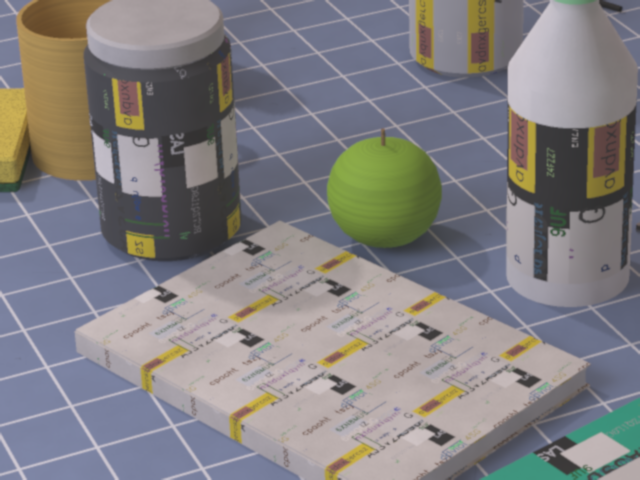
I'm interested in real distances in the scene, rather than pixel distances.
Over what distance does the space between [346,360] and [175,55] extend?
0.198 metres

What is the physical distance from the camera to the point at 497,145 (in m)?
1.384

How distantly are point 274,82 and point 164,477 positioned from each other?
44.5 centimetres

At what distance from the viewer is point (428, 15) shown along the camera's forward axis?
1452mm

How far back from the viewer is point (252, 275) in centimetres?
123.0

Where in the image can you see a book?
[332,362]

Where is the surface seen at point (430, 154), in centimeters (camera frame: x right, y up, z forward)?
(7.0, 5.4, 137.7)

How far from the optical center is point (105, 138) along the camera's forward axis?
1242mm

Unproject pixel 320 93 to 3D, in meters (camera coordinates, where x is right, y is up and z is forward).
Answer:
(0.000, 0.098, 1.457)

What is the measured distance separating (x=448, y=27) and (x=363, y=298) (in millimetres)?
304

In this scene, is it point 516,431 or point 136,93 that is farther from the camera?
point 136,93

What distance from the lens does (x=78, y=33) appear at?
1394mm

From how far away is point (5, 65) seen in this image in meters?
1.512

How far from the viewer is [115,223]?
49.96 inches

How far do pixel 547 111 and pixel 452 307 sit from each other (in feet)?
0.395

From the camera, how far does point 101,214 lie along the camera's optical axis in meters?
1.282

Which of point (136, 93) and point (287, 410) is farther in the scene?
point (136, 93)

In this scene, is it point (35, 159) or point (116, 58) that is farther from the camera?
point (35, 159)
